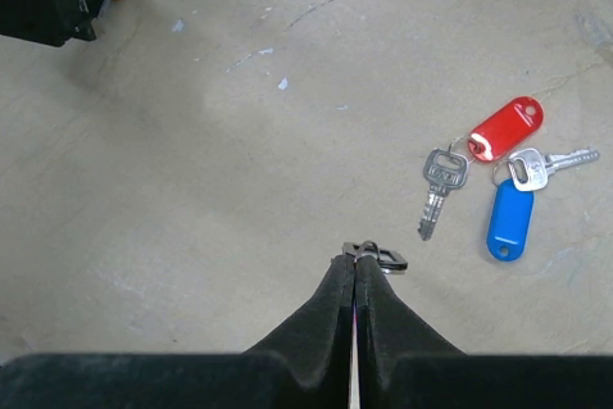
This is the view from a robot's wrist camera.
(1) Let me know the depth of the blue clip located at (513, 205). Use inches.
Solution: 11.2 inches
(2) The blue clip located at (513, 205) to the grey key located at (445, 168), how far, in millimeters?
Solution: 44 millimeters
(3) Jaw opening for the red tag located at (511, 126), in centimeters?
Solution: 2.1 centimeters
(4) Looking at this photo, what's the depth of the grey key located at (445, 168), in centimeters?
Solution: 29.0 centimeters
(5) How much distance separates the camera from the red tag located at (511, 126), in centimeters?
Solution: 28.8 centimeters
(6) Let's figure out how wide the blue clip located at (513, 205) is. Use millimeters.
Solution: 22 millimeters
